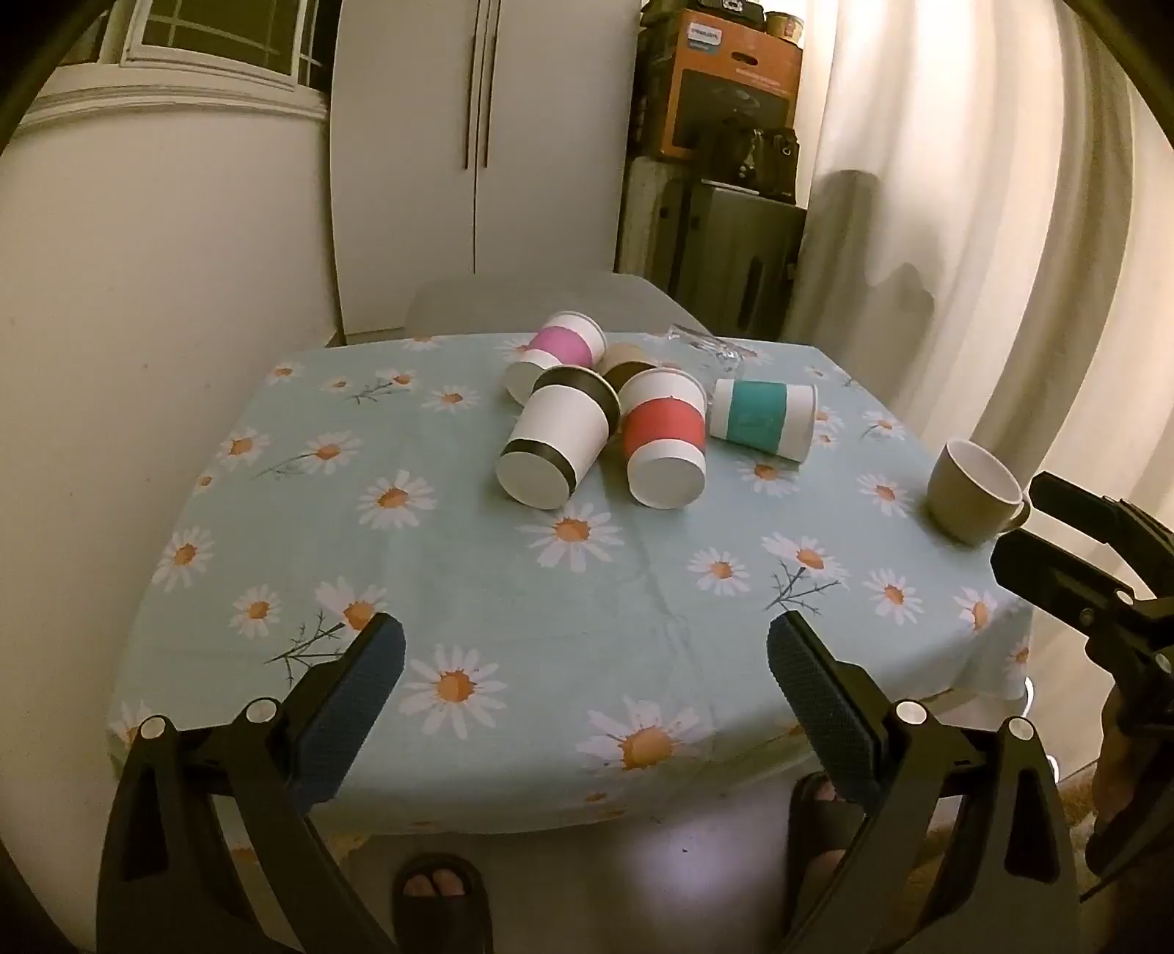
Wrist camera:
With the gripper at the image centre, which of its sides is less likely to bump the teal-banded cup located at column 768, row 415, right or left?
Answer: left
If the goal is to get the teal-banded cup located at column 768, row 415 farther from the photo's vertical midline, should I tap its left or right side?
Answer: left
